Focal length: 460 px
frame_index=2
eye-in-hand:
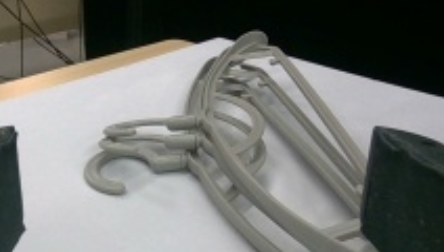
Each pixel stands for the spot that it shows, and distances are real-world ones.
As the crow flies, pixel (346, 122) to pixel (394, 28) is 54.7 centimetres.
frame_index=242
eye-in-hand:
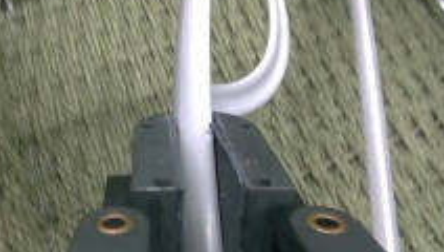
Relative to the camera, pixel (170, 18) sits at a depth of 27.1 centimetres.
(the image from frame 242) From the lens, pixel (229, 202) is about 8.6 centimetres away.
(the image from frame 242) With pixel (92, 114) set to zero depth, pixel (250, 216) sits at -15.9 centimetres.
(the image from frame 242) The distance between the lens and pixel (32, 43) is 25.8 centimetres.
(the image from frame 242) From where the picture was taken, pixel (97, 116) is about 23.9 centimetres away.
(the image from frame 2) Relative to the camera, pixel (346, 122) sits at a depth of 49.3 centimetres.
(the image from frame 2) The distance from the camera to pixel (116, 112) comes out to 47.1 centimetres.
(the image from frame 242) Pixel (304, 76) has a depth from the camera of 25.9 centimetres.
